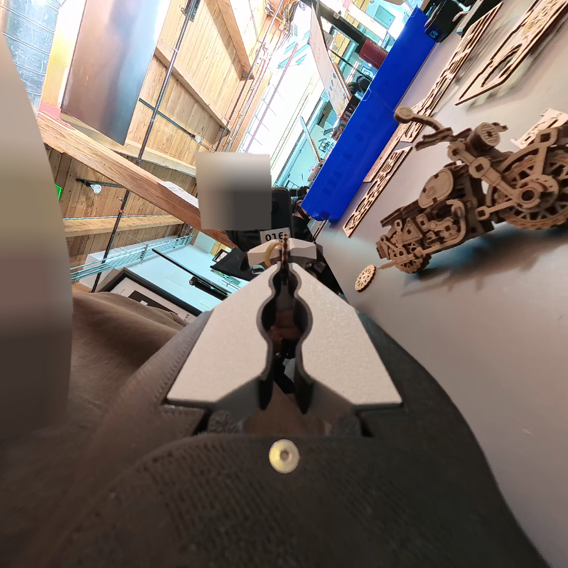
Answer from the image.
The z-distance from the camera to the point at (x=9, y=497) is 15.2 centimeters.
The point at (x=263, y=418) appears at a camera distance of 23.9 centimeters.
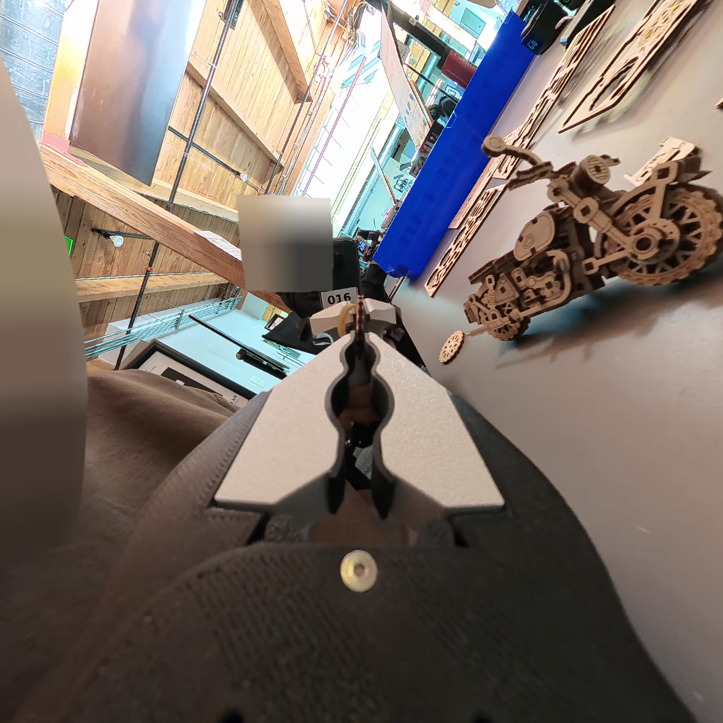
The z-distance from the camera to the point at (x=472, y=215) is 46.6 centimeters.
The point at (x=611, y=120) appears at a camera distance of 22.7 centimeters.
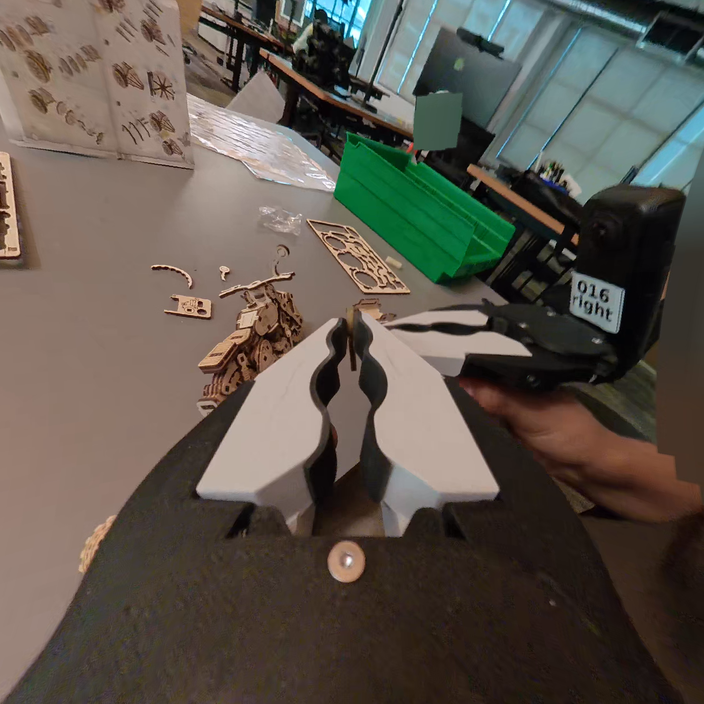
The z-distance from the camera to the point at (x=303, y=110) is 282.8 centimeters.
The point at (x=371, y=310) appears at a camera distance of 34.2 centimeters.
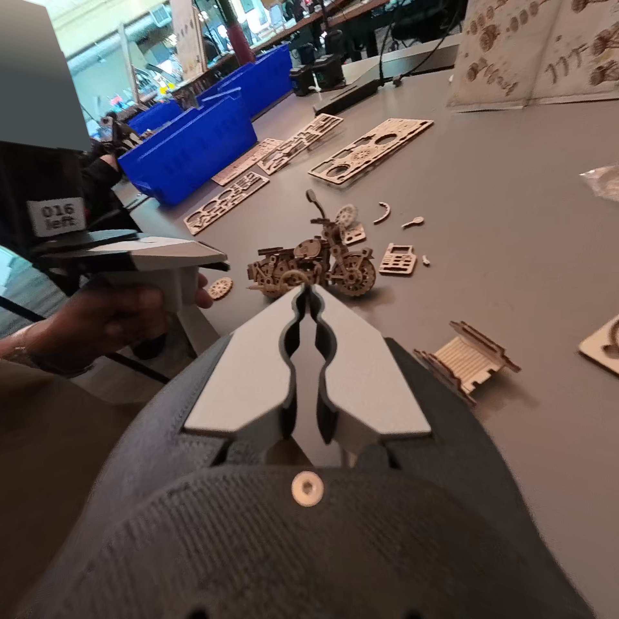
The z-distance from the camera to the point at (x=305, y=37) is 205.2 centimeters.
The point at (x=555, y=106) appears at a camera distance of 28.2 centimeters.
